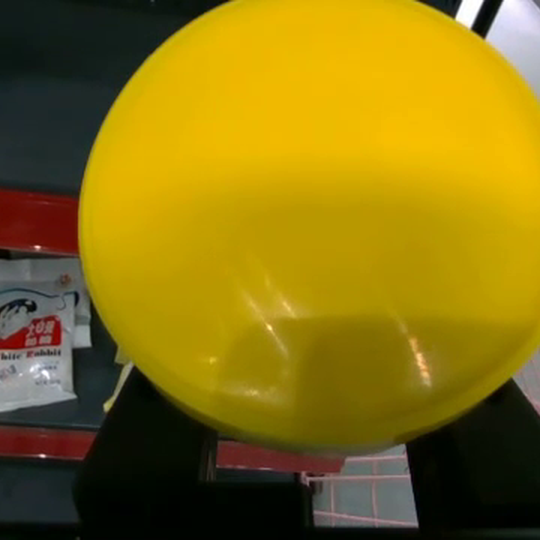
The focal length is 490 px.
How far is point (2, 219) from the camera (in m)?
0.320
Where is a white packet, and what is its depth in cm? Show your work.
Position in the image: (21, 375)
Edge pixels: (18, 407), (32, 283)
Size in pixels = √((32 − 18)² + (407 − 283)²) = 125 px
Real size ≈ 17.3 cm
Depth = focal length × real size / size in pixels = 490 × 17.3 / 125 = 67.8 cm
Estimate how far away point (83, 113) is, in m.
0.383
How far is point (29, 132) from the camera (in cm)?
35.7
